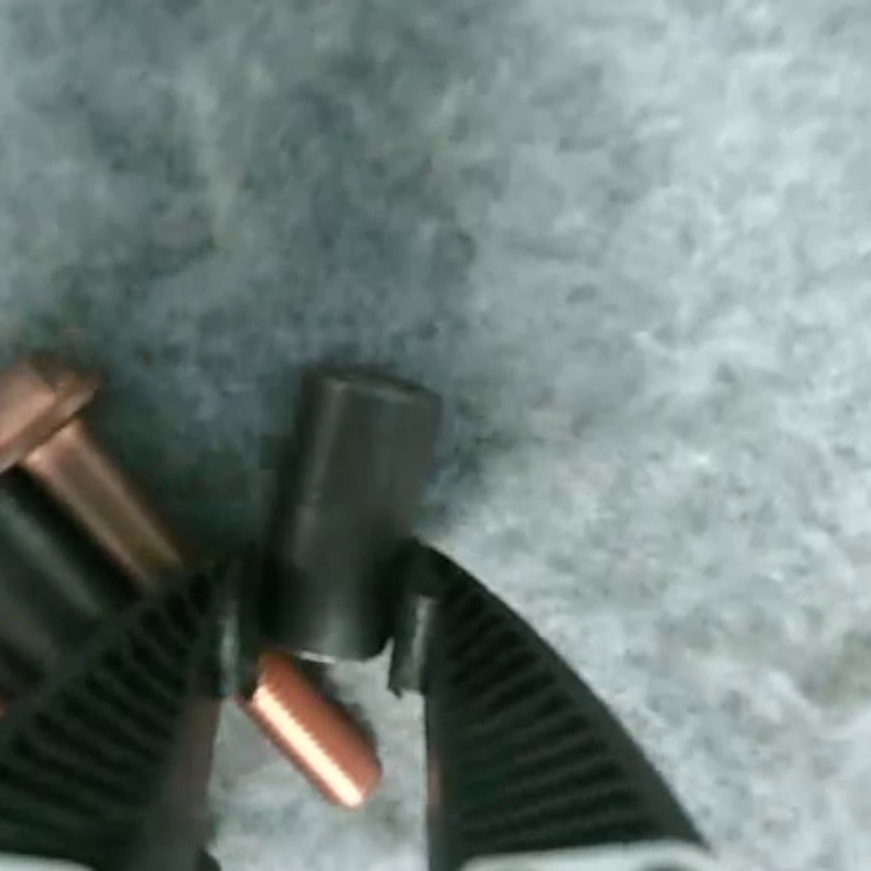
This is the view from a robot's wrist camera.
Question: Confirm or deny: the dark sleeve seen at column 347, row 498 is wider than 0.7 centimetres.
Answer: yes

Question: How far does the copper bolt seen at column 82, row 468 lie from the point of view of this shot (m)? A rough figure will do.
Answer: 0.11 metres

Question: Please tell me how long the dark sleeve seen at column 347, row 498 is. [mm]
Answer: 35 millimetres

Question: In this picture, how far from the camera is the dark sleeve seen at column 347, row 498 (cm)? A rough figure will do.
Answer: 11 centimetres

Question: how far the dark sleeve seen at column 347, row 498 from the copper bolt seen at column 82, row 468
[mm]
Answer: 33 millimetres

